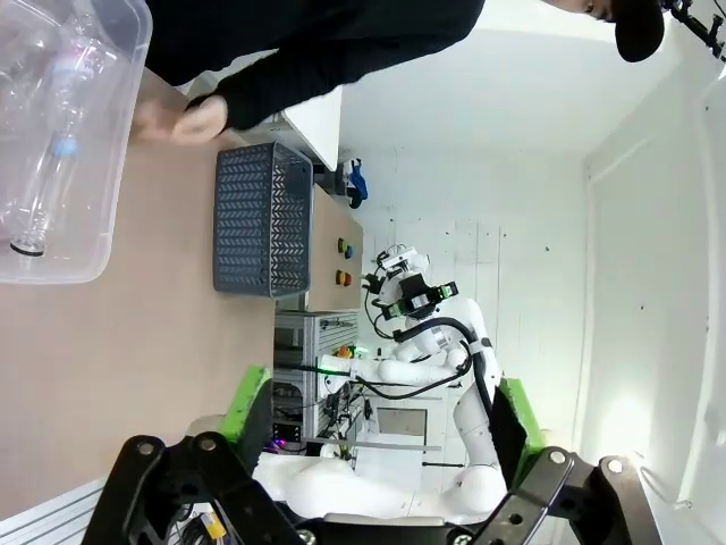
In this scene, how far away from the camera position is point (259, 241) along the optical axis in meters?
0.744

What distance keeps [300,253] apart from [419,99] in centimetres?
221.0

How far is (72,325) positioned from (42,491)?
0.710 ft

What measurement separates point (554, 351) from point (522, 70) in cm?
220.8

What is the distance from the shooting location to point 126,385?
20.39 inches

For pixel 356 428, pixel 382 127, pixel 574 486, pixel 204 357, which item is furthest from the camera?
pixel 382 127

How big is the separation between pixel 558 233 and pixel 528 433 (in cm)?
348.4

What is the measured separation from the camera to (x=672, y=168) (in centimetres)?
203.5

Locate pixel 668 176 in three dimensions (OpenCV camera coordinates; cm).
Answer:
(197.8, -66.0, 208.1)

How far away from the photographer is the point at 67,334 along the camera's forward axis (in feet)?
1.361

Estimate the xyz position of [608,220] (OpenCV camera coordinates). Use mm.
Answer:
(1960, -461, 2858)

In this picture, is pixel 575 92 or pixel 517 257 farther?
pixel 517 257

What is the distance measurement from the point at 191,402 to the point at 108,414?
8.24 inches

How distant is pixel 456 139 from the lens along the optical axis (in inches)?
126.19

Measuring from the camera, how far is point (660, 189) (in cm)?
217.8

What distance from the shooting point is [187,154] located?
26.01 inches

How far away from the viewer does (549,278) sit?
3.178 metres

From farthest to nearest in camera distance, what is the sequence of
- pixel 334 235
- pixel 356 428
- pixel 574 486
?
1. pixel 356 428
2. pixel 334 235
3. pixel 574 486

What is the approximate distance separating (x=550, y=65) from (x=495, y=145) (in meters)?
1.096

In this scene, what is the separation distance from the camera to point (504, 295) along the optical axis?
3.252 m

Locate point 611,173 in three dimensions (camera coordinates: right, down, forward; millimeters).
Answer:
(1983, -839, 2786)

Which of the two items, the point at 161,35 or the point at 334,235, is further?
the point at 334,235

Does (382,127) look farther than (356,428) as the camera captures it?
Yes
